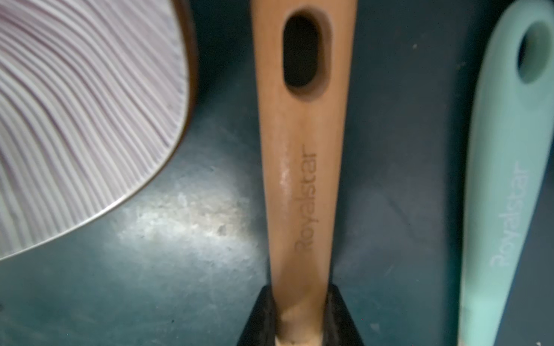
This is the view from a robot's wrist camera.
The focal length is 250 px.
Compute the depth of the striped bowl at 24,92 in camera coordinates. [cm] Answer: 6.3
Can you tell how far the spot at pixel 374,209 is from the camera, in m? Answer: 0.084
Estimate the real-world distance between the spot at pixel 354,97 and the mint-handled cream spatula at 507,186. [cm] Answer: 4.9
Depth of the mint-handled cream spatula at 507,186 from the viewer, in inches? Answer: 2.6
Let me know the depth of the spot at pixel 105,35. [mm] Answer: 55
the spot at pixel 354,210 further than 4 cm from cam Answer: yes
